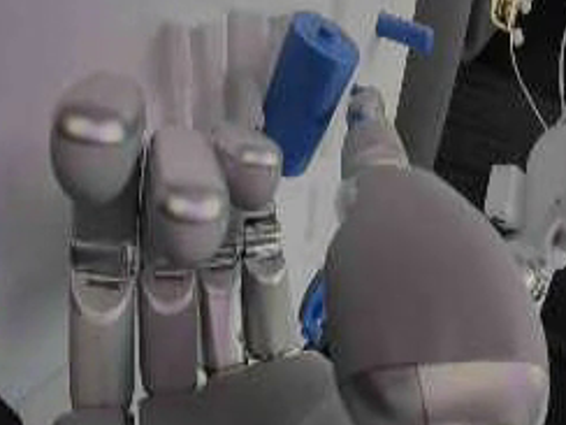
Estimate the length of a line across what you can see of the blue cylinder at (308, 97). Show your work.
True span ≈ 3.0 cm
Opposite edges: (271, 79), (333, 110)
Span in pixels = √((333 − 271)² + (110 − 79)²) = 69 px
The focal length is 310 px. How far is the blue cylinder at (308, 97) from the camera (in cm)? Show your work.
Distance = focal length × true span ÷ span in pixels = 310 × 3.0 ÷ 69 = 13.5 cm
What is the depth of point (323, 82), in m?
0.129
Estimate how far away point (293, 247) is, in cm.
23.7
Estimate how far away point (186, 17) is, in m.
0.108
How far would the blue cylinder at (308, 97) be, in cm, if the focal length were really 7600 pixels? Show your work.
Distance = focal length × true span ÷ span in pixels = 7600 × 3.0 ÷ 69 = 330.4 cm
